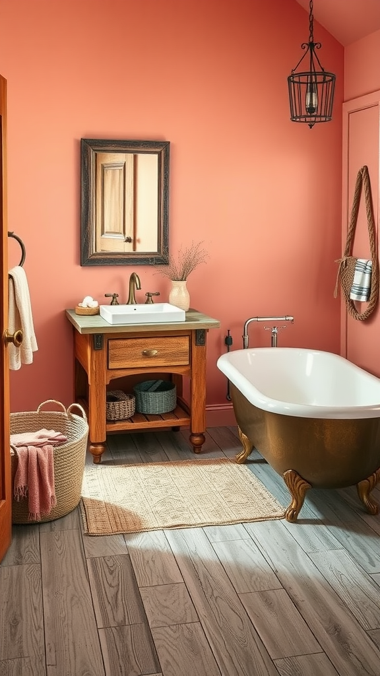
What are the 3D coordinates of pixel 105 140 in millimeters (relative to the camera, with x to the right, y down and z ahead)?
(-504, -1171, 4297)

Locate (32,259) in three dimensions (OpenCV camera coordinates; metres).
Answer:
(-0.94, -0.47, 4.30)

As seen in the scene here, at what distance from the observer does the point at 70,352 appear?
4.46 m

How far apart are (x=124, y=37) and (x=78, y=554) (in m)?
2.99

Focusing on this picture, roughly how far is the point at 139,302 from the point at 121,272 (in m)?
0.21

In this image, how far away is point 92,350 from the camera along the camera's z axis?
12.8ft

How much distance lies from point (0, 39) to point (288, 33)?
177 cm

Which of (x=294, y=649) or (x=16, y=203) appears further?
(x=16, y=203)

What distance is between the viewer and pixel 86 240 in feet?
14.3

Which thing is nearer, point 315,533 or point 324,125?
point 315,533

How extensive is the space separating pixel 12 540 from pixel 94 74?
107 inches

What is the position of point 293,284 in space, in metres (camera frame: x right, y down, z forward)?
(0.69, -0.36, 4.79)

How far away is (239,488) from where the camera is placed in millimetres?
3637

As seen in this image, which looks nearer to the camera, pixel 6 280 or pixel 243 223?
pixel 6 280

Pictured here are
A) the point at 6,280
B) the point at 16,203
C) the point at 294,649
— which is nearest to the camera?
the point at 294,649

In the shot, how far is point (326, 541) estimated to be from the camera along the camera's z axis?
303 centimetres

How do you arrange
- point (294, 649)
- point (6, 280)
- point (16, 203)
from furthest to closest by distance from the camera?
point (16, 203) → point (6, 280) → point (294, 649)

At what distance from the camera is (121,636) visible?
233cm

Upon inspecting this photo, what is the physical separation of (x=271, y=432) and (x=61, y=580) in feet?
3.72

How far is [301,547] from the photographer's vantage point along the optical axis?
2.97 metres

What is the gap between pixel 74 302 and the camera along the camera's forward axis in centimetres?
442

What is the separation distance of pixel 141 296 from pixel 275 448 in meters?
1.64

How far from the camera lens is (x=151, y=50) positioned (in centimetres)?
434
